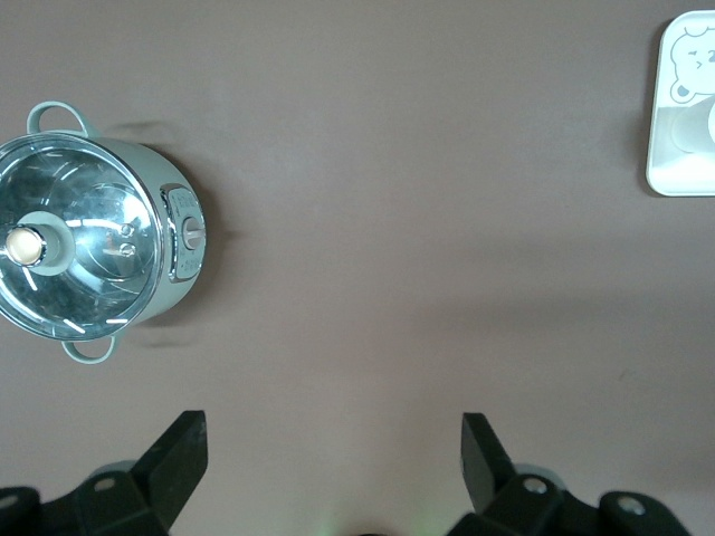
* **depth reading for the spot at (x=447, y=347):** 63 centimetres
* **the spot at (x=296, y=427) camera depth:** 66 centimetres
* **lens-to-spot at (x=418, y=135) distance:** 58 centimetres
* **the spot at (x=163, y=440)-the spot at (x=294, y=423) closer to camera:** The spot at (x=163, y=440)
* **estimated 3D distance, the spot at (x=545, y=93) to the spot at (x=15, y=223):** 68 centimetres
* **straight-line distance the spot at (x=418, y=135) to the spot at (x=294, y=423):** 46 centimetres
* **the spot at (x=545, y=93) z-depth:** 56 centimetres
